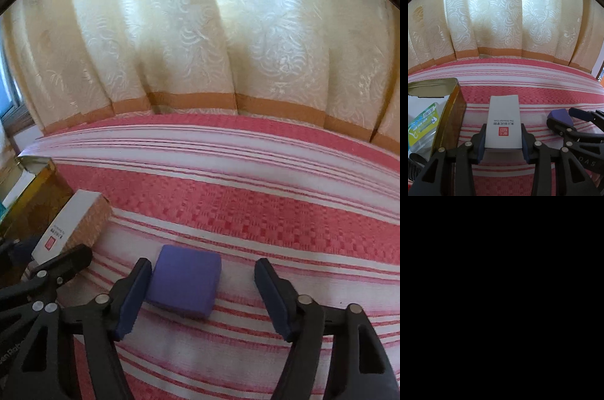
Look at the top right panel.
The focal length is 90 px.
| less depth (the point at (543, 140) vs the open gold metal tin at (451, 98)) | the open gold metal tin at (451, 98) |
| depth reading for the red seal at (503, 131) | 0.096 m |
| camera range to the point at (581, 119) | 0.130 m |
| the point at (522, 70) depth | 0.262 m |
